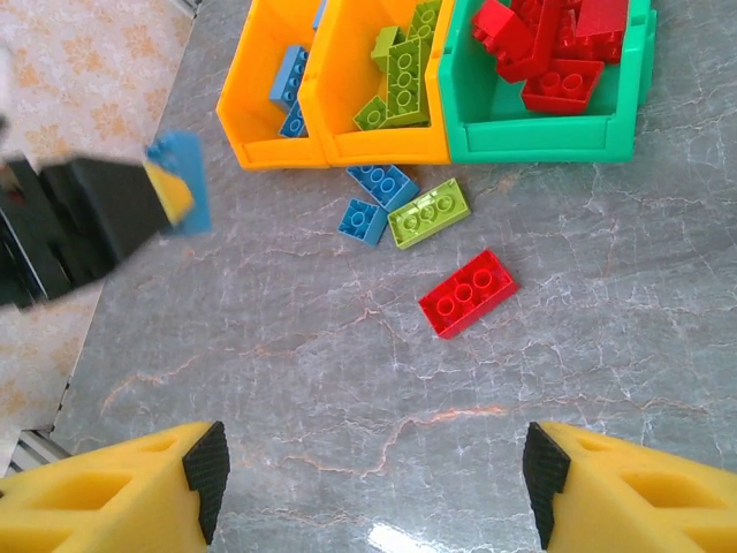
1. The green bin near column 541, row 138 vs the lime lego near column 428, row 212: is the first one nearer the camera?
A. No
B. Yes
B.
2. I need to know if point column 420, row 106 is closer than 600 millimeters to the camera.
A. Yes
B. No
A.
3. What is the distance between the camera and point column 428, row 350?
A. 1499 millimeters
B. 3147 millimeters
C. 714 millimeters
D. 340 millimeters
D.
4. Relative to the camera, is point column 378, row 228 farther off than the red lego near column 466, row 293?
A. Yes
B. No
A.
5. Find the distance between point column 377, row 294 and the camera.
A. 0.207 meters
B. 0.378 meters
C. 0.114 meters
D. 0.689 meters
B.
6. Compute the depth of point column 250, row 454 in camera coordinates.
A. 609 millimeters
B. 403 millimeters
B.
